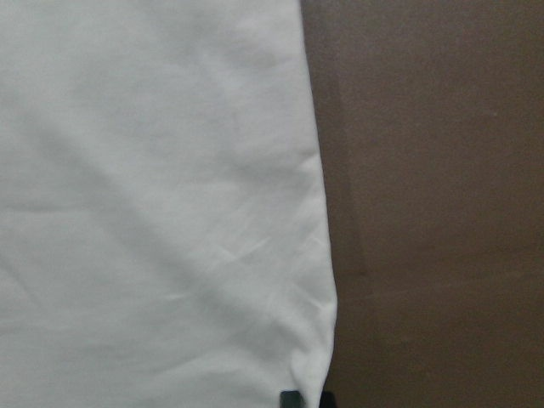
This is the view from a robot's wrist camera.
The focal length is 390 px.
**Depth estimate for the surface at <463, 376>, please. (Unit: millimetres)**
approximately 150 mm

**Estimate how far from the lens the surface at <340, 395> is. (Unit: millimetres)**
approximately 154 mm

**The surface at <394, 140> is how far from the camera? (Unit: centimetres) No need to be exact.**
approximately 15 cm

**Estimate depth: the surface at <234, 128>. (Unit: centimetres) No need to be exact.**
approximately 15 cm

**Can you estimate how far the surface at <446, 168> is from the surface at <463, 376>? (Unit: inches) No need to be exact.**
approximately 3 in

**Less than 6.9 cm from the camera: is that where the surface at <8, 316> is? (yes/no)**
no

